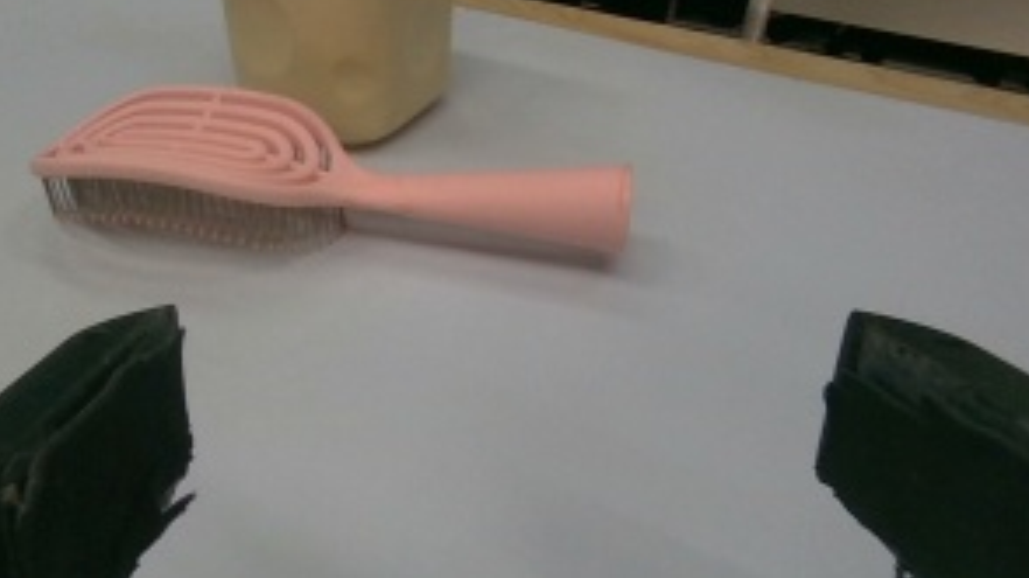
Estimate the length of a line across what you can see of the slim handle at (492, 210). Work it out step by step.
Real size ≈ 8.5 cm
Edges: (383, 210), (628, 210)
Size in pixels = 628 − 383 = 245 px
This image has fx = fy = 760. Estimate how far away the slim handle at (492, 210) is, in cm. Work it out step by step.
Distance = focal length × real size ÷ size in pixels = 760 × 8.5 ÷ 245 = 26.4 cm
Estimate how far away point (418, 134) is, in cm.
35.3
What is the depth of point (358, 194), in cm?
27.4
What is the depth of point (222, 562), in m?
0.19
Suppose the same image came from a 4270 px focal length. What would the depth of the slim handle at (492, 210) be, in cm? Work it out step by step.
Distance = focal length × real size ÷ size in pixels = 4270 × 8.5 ÷ 245 = 148.1 cm
